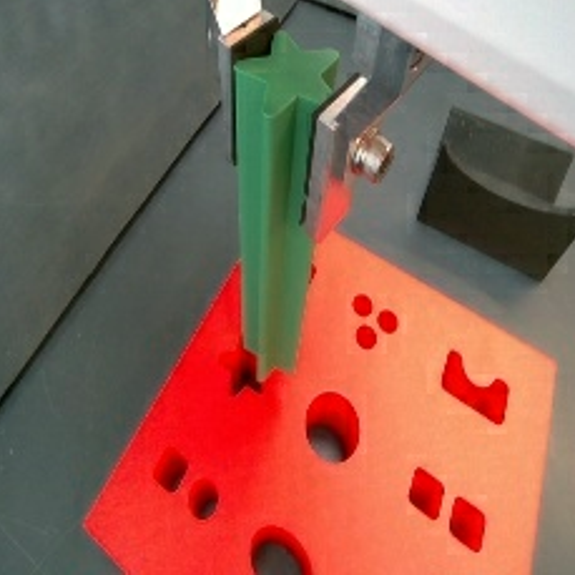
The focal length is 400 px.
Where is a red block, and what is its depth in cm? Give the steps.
Position in the image: (420, 465)
Opposite edges: (154, 404), (551, 404)
Span in the image = 551 - 154 = 397 px
Actual span ~ 26.9 cm
Depth = focal length * actual span / span in the image = 400 * 26.9 / 397 = 27.1 cm
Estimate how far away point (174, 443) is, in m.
0.26
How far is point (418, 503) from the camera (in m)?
0.26
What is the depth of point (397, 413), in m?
0.26
